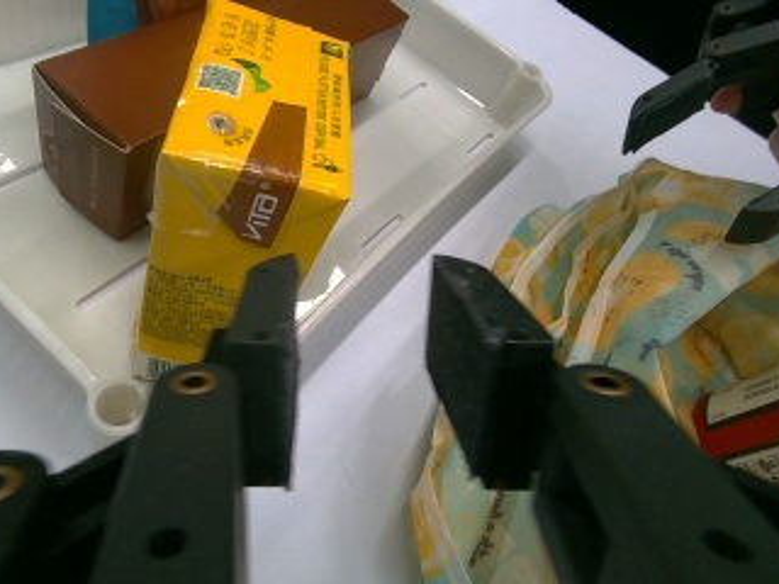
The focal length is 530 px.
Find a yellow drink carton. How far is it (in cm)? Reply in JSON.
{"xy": [251, 183], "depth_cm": 10.8}
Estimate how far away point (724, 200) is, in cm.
23.4
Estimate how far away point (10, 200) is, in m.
0.210
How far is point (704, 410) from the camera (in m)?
0.257
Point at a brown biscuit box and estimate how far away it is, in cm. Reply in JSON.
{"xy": [108, 86], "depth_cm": 18.0}
